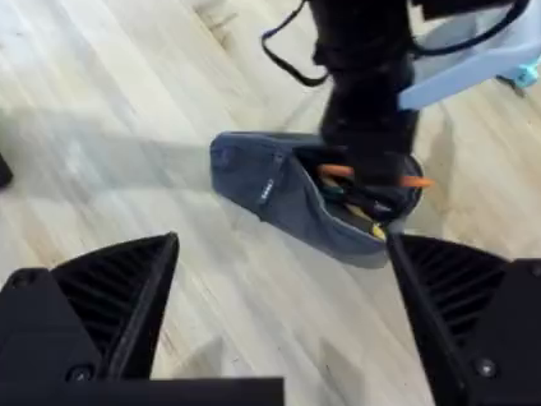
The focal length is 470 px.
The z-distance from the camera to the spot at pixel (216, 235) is 52.5 centimeters.
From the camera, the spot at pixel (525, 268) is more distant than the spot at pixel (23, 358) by 2.3 centimeters.
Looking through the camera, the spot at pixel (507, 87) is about 62.7 centimeters away.
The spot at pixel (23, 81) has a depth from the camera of 55.5 centimeters.
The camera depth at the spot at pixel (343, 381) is 49.2 centimeters.
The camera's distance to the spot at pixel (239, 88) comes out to 58.2 centimeters.
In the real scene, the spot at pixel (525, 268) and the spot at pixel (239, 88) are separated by 48.7 centimeters, point to point.
